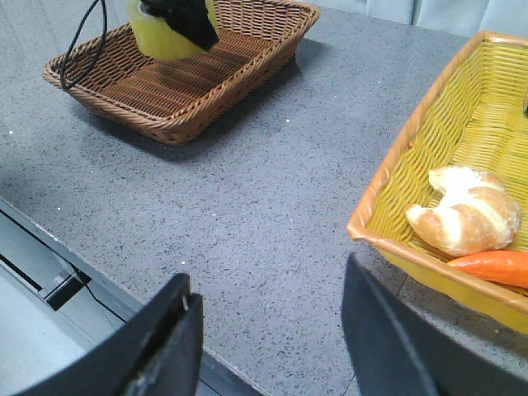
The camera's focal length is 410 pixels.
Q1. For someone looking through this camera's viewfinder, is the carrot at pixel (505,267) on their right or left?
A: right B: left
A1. A

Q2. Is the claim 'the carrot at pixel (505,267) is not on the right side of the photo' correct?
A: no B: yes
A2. A

